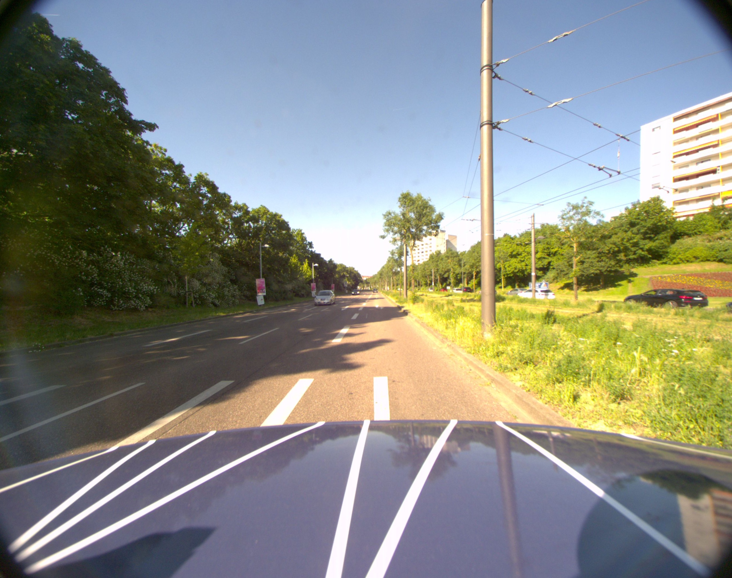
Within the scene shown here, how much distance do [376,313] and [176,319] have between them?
39.1 ft

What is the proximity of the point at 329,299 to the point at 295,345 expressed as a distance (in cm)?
1906

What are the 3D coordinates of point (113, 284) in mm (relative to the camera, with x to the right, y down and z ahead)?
(-13747, -413, 13918)

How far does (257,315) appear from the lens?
60.9 ft

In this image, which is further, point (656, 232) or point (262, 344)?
point (656, 232)

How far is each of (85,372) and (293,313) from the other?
13.5 m

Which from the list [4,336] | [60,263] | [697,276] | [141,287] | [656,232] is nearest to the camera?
[4,336]

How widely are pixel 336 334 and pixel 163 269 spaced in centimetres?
1766

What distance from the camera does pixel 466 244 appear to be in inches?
960

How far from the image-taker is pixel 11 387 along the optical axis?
5086 millimetres

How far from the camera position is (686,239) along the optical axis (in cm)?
3477

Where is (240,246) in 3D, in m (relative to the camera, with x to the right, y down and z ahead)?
(-14.64, -5.28, 29.71)

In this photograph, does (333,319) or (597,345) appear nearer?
(597,345)

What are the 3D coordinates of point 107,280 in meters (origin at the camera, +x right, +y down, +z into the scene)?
(-14.15, -0.60, 13.99)

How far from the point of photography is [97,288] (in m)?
13.7

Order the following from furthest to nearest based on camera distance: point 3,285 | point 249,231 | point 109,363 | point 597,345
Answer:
1. point 249,231
2. point 3,285
3. point 109,363
4. point 597,345

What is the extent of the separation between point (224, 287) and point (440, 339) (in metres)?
24.0

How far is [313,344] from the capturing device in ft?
26.5

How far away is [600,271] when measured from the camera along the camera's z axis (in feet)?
113

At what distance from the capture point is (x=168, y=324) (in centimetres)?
1315

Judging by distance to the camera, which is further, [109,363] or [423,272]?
[423,272]

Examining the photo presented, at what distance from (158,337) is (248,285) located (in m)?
18.6

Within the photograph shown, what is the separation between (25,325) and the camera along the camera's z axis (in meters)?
10.2
